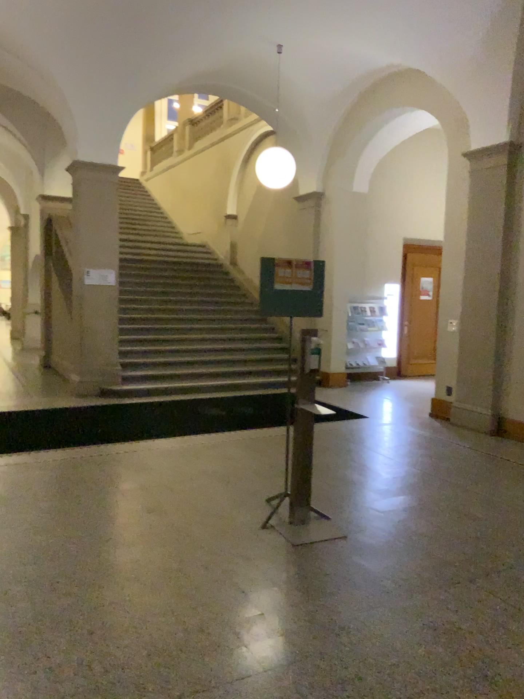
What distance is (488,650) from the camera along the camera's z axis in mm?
2615

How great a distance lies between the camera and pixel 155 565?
10.8 ft

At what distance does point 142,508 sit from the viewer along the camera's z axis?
4.16 m

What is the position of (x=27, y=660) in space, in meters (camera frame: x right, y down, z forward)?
(-0.98, 1.34, 2.45)

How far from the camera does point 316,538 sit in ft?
12.2

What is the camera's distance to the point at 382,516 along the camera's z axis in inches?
162

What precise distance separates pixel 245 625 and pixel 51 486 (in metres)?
2.39

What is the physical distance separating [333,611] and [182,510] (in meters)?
1.56

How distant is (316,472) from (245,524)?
3.93 feet

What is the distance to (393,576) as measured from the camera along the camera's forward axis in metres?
3.26

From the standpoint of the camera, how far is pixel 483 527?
3980 mm

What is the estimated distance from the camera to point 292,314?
4062mm

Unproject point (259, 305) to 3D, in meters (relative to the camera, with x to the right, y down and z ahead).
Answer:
(-0.01, -0.25, 4.05)

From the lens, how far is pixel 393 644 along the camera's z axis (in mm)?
2637

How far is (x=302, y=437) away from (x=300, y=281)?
106cm

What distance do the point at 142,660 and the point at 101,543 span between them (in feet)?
3.94

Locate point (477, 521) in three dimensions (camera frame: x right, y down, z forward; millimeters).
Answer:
(1516, 1256, 4074)
